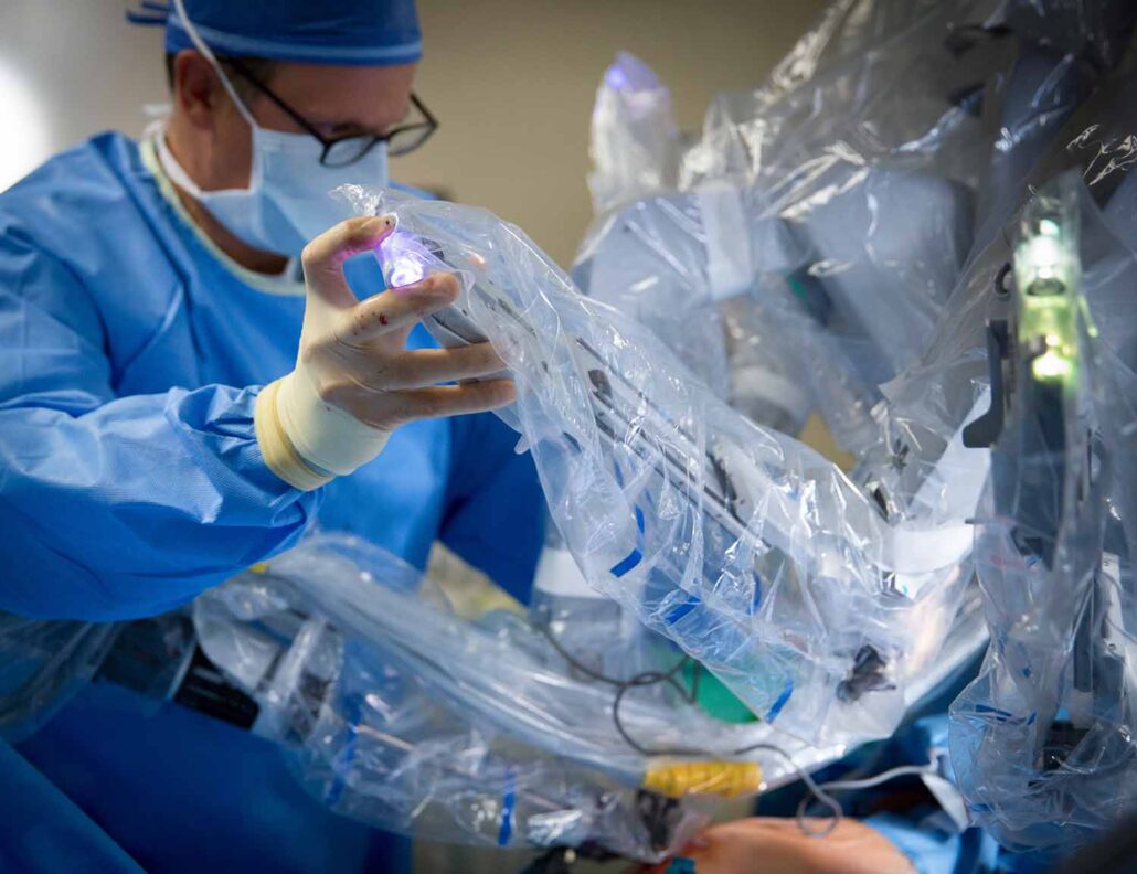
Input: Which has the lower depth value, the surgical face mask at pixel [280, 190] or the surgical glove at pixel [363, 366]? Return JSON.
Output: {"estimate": "surgical glove"}
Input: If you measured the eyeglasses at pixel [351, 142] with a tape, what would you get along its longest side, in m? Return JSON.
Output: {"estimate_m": 0.17}
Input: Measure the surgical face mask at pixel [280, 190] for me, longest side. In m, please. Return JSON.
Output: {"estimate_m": 0.17}
